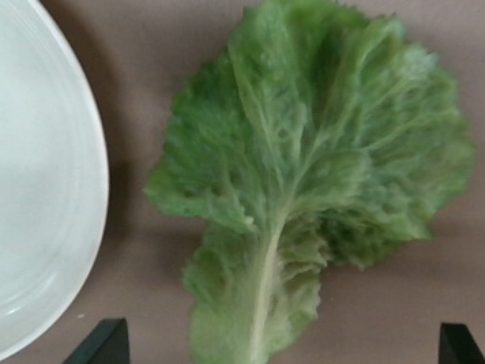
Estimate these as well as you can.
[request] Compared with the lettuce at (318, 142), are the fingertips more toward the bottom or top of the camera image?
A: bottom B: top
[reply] A
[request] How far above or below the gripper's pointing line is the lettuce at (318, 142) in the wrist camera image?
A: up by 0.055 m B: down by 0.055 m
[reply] A
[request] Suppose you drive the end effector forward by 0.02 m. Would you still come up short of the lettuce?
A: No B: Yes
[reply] B
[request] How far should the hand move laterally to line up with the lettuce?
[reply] Right by 0.009 m
